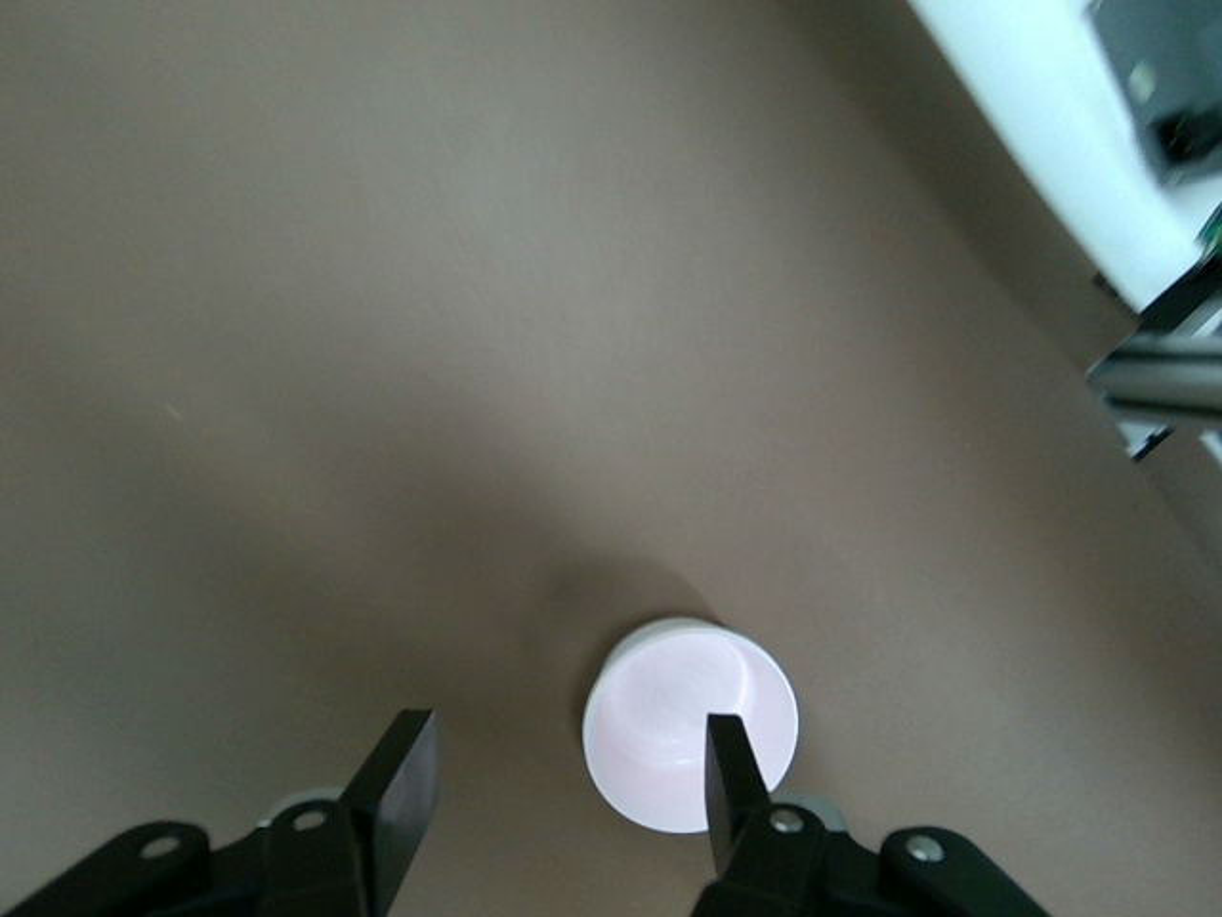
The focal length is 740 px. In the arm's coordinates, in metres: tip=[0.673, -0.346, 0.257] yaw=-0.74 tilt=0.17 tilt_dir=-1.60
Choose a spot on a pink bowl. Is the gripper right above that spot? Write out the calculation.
Pink bowl: at (688, 723)
Going straight down, the gripper lands at: (548, 480)
Offset right in the image: about 0.077 m
Offset up in the image: about -0.148 m
Image right, in the arm's axes = (cos(yaw), sin(yaw)) = (cos(-0.74), sin(-0.74)) = (0.738, -0.674)
Image up, in the arm's axes = (-sin(yaw), cos(yaw)) = (0.674, 0.738)
Move = offset right * image right + offset up * image up = 0.077 * (0.738, -0.674) + (-0.148) * (0.674, 0.738) = (-0.043, -0.161) m
Target = tip + move = (0.673, -0.346) + (-0.043, -0.161) = (0.630, -0.507) m
Distance to move = sqrt((-0.043)^2 + (-0.161)^2) = 0.167 m
Lined up (within 0.02 m)? 0.167 >= 0.02, so no
